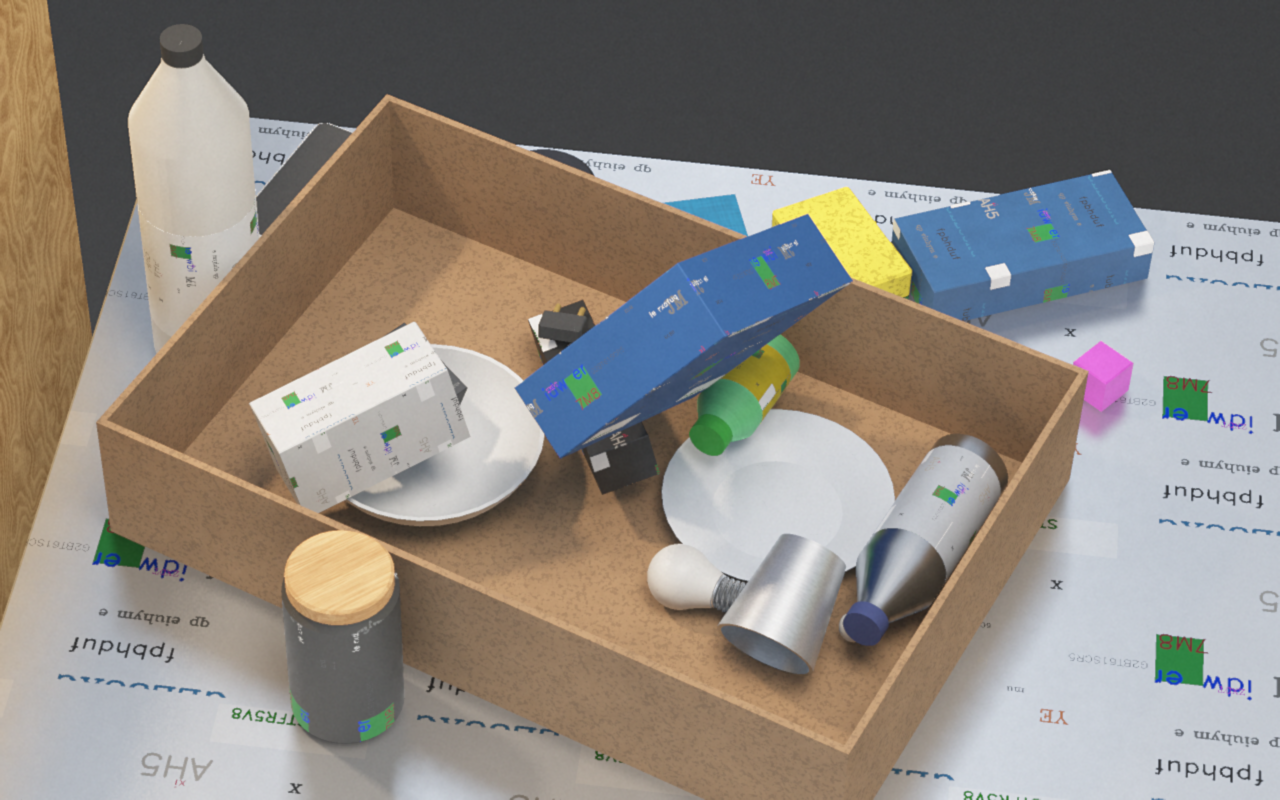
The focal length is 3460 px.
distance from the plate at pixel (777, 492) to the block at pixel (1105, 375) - 1 ft
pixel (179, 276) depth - 8 ft
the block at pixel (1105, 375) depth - 9 ft
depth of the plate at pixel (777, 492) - 9 ft
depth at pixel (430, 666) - 8 ft
